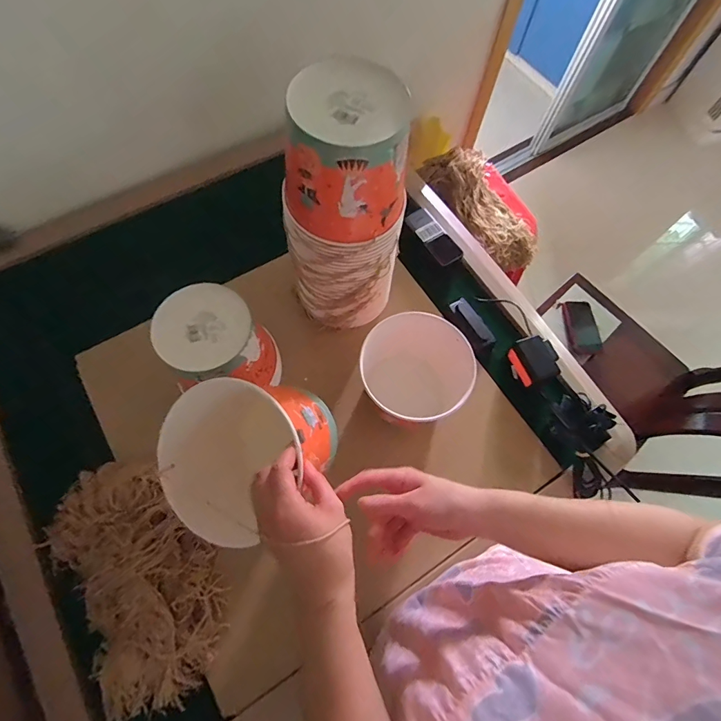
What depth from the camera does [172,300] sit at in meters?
0.544

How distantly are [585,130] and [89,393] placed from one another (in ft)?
7.297

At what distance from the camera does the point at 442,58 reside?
1.151 meters

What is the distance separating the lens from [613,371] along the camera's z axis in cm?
107.2

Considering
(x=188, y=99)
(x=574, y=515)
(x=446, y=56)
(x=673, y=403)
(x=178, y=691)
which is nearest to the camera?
(x=574, y=515)

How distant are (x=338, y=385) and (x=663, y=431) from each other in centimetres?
80.3

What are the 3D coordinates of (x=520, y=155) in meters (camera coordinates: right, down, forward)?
(0.754, -0.966, 1.923)

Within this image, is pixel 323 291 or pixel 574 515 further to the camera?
pixel 323 291

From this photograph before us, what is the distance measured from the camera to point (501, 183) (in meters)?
1.043

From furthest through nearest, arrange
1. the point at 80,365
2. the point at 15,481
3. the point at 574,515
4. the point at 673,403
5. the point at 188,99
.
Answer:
the point at 673,403, the point at 188,99, the point at 80,365, the point at 15,481, the point at 574,515

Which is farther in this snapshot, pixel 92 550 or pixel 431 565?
pixel 431 565

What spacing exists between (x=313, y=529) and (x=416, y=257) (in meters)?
0.566

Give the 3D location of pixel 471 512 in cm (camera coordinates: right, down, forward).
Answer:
(10.4, 14.2, 38.1)

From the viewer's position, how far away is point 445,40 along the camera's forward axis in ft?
3.671

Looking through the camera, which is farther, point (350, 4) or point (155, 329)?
point (350, 4)

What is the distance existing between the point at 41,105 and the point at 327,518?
850mm

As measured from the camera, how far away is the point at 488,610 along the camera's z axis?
38.4 centimetres

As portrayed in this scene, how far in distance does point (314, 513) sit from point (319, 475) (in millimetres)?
44

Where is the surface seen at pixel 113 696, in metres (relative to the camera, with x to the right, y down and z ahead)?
(-0.310, 0.422, 0.513)

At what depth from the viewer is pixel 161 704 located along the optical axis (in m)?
0.517

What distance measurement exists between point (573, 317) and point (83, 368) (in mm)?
1146

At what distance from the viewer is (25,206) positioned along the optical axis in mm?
763

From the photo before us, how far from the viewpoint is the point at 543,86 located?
81.87 inches
